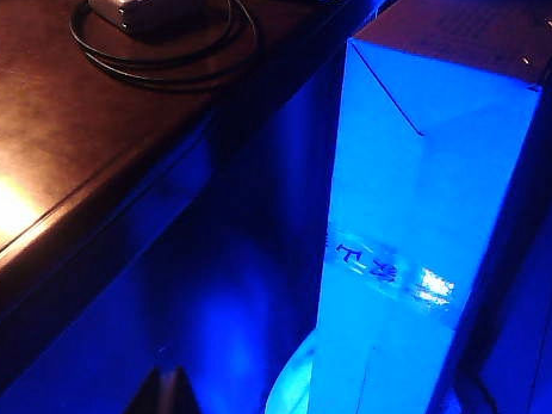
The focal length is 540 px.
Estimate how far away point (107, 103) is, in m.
0.365
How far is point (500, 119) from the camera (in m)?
0.318
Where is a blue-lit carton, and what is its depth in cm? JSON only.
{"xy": [445, 73], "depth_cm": 32.4}
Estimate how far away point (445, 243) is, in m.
0.386
